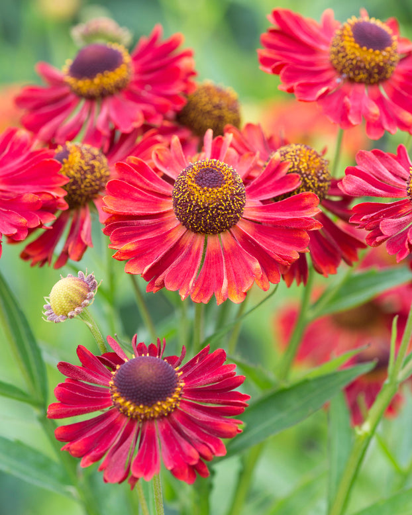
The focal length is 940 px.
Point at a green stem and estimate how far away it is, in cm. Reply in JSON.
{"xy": [297, 331], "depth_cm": 28.2}
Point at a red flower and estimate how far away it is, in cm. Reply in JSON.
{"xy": [207, 221], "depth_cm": 24.1}
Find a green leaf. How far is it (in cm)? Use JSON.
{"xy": [291, 406], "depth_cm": 25.8}
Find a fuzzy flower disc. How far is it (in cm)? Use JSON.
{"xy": [208, 196], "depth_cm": 23.8}
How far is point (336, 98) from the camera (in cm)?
27.3
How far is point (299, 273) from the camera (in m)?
0.25
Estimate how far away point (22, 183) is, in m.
0.26
